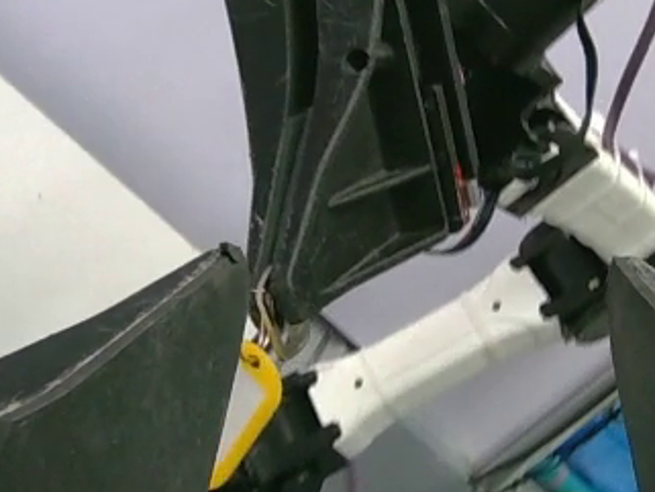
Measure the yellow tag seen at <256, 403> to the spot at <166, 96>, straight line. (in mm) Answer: 747 millimeters.
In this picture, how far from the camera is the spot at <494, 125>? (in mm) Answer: 366 millimeters.
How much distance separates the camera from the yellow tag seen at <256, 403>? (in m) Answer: 0.204 meters.
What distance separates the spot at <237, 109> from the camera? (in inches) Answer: 34.9 inches.
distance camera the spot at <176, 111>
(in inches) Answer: 35.7 inches.
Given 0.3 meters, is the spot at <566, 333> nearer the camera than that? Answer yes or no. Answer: No.
